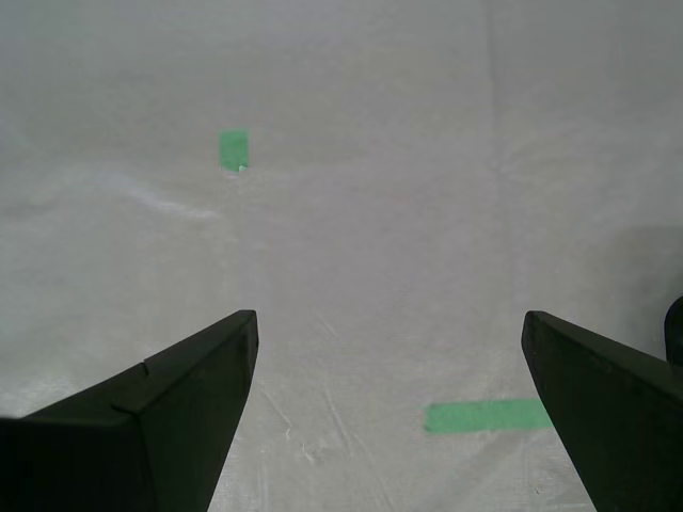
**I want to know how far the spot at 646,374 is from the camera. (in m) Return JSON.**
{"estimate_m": 0.068}

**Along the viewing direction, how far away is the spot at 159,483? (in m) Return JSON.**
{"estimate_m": 0.063}

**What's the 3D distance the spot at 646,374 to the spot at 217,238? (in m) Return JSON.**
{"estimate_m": 0.253}

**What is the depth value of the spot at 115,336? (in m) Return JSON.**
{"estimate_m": 0.277}

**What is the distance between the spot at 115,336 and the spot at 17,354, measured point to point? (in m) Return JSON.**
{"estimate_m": 0.068}

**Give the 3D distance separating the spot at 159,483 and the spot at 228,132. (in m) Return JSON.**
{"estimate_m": 0.254}

